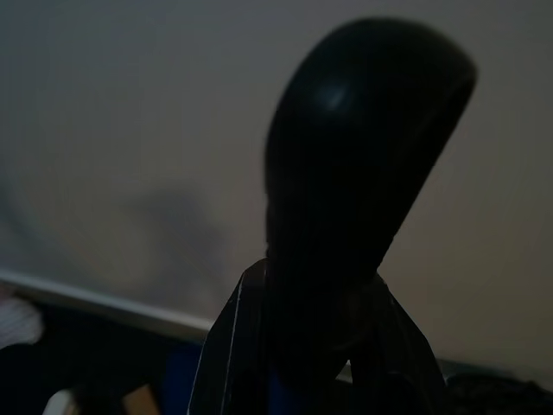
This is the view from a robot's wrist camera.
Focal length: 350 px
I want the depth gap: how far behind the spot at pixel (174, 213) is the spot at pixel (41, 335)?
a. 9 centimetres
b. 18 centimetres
b
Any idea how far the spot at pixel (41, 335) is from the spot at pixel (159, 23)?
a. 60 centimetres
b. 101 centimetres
a
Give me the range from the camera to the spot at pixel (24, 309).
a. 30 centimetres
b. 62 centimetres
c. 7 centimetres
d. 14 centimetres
b
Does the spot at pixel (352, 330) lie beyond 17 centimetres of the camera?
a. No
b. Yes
a
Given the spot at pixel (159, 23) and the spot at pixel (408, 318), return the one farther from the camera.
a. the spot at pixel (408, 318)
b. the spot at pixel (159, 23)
b
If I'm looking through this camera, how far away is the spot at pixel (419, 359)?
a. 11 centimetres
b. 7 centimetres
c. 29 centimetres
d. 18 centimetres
b
